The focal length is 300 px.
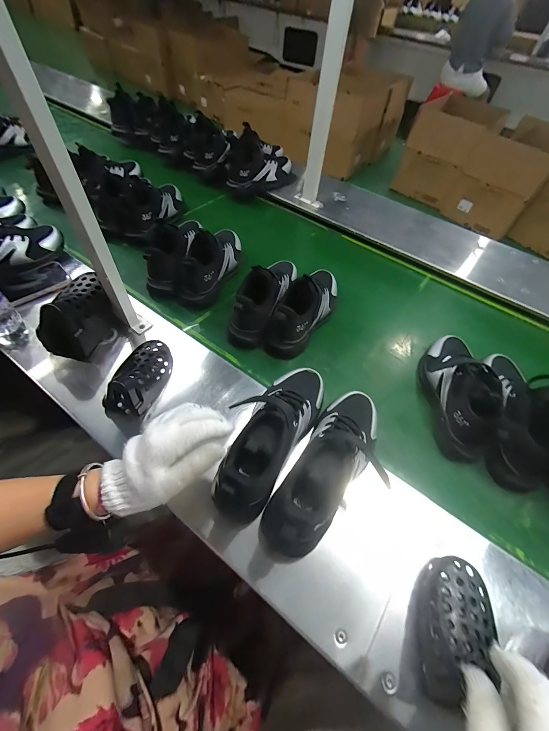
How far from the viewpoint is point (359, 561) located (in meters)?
0.454

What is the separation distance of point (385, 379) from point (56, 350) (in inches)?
23.83

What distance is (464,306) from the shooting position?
71.6cm

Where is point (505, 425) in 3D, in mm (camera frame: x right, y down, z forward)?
(324, 84, 416)

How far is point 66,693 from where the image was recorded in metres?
0.224

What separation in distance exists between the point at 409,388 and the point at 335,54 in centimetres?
72.0

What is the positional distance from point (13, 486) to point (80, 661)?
0.590ft

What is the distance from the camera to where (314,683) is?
1.641ft

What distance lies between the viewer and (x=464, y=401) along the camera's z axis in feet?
1.603

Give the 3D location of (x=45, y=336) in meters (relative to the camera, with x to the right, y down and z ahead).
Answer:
(-0.379, -0.047, 0.492)

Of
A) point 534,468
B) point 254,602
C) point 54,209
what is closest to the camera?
point 534,468

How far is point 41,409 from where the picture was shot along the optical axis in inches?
39.28

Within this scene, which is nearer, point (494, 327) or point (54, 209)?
point (494, 327)

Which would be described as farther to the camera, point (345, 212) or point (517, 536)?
point (345, 212)

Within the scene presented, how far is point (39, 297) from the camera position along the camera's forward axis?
608mm

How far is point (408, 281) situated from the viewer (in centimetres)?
75.5

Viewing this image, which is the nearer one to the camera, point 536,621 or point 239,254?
point 536,621

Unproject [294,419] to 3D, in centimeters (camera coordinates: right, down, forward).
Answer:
(2.7, 7.4, 40.4)

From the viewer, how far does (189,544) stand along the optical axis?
0.507m

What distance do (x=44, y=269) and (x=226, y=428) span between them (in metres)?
0.629

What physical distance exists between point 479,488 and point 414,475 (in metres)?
0.097

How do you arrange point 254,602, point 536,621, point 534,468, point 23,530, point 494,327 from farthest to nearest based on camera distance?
point 494,327 > point 254,602 > point 534,468 > point 536,621 > point 23,530

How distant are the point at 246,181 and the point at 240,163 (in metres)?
0.051
